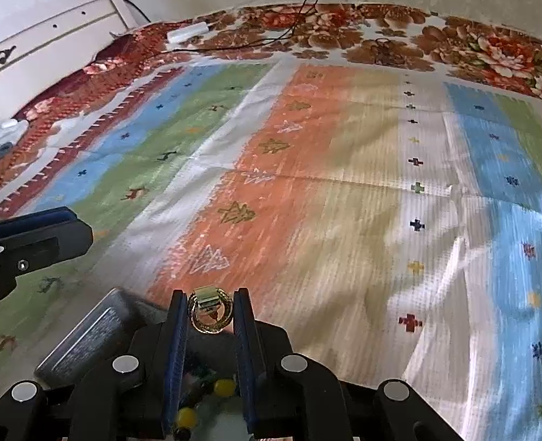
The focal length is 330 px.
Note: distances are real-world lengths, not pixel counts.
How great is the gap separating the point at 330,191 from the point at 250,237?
0.11 meters

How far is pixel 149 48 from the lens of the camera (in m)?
0.93

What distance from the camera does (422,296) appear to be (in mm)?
259

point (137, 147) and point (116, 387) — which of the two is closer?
point (116, 387)

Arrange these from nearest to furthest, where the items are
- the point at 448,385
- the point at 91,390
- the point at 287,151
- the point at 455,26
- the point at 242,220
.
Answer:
the point at 91,390 → the point at 448,385 → the point at 242,220 → the point at 287,151 → the point at 455,26

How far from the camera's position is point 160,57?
86.9 cm

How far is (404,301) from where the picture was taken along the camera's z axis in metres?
0.26

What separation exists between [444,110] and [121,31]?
3.955ft

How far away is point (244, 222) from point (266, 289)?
3.58 inches

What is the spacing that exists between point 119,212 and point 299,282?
0.766ft

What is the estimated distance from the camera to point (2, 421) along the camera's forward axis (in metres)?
0.04

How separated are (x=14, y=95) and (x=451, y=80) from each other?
1191 millimetres

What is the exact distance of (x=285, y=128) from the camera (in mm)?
487

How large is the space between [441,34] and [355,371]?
2.982ft

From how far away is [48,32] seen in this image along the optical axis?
814 mm

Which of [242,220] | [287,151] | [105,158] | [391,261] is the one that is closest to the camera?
[391,261]

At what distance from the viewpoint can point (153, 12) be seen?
1.10 metres

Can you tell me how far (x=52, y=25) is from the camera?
2.700 ft

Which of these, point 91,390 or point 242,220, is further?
point 242,220

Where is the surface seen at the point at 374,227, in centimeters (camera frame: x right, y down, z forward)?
(10.6, 0.7, 32.5)

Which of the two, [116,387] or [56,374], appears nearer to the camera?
[116,387]

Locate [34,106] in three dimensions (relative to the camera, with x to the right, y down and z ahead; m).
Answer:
(-0.649, -0.330, 0.716)

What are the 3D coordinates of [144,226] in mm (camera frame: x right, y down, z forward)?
(-139, 7, 349)
